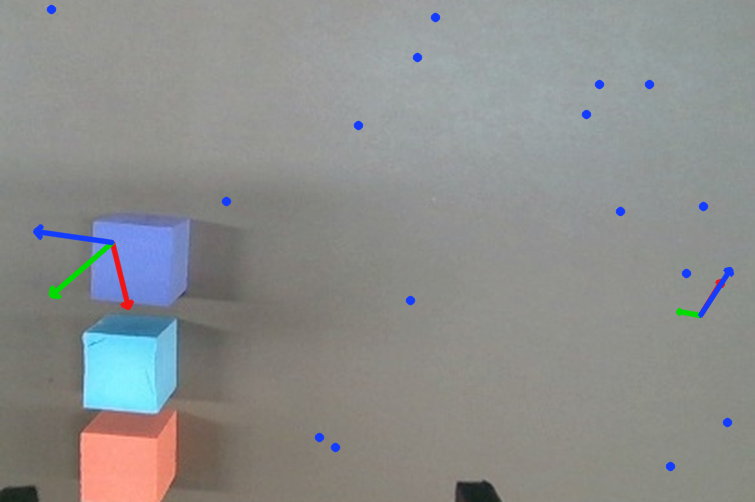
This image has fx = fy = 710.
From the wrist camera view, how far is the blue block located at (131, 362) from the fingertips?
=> Approximately 38.5 cm.
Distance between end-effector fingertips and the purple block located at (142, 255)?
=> Approximately 36.9 cm.
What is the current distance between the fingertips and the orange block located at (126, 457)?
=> Approximately 41.5 cm.
